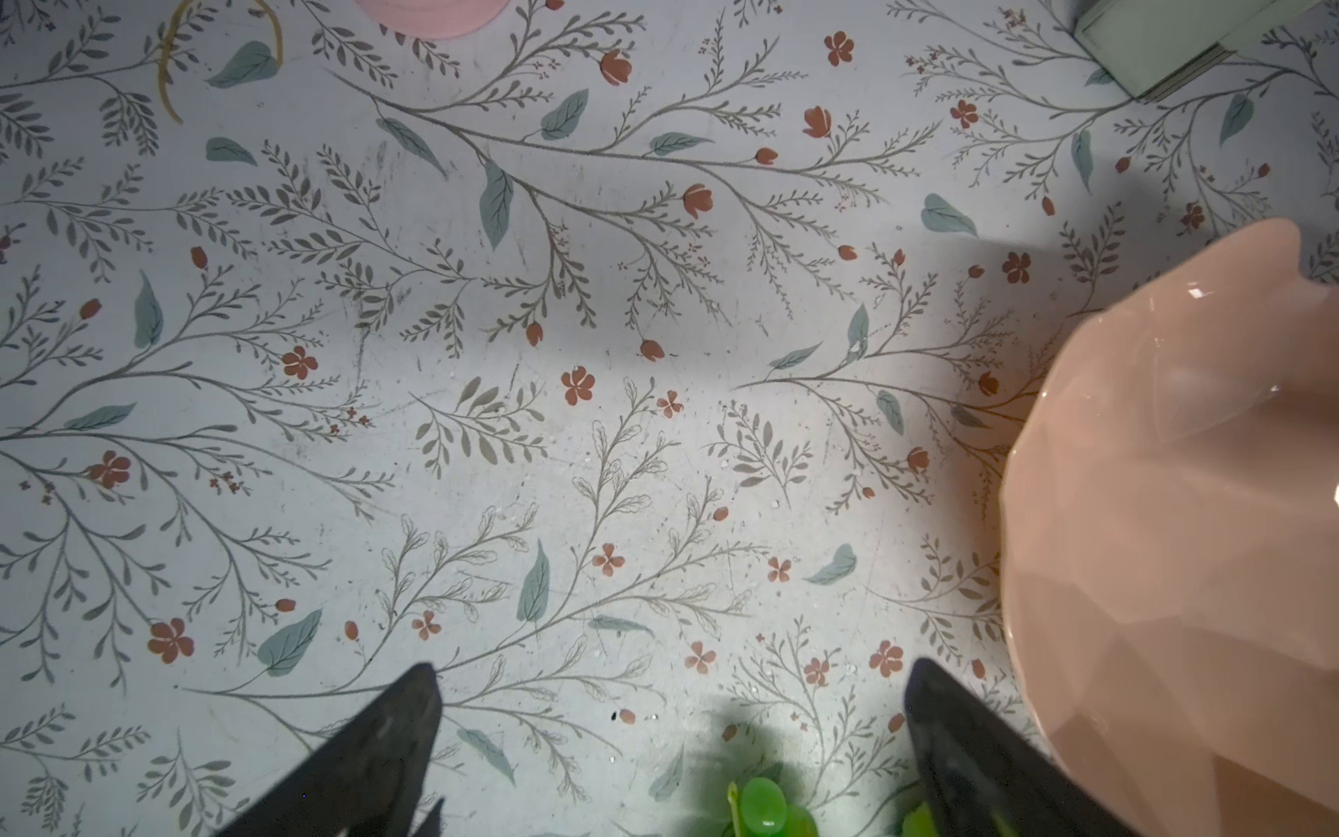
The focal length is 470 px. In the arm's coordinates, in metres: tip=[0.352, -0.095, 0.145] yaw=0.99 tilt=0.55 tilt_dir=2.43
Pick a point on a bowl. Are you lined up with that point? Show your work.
Bowl: at (1173, 507)
Where the gripper would land: (643, 556)
Error right in the image: about 0.270 m
Error up in the image: about 0.018 m
Image right, in the arm's axes = (cos(yaw), sin(yaw)) = (cos(0.99), sin(0.99)) = (0.549, 0.836)
Image up, in the arm's axes = (-sin(yaw), cos(yaw)) = (-0.836, 0.549)
Move = error right * image right + error up * image up = 0.270 * (0.549, 0.836) + 0.018 * (-0.836, 0.549) = (0.133, 0.236) m
Goal = tip + move = (0.352, -0.095) + (0.133, 0.236) = (0.485, 0.141) m
Distance to move = sqrt(0.133^2 + 0.236^2) = 0.271 m
Lined up (within 0.02 m)? 0.271 >= 0.02, so no
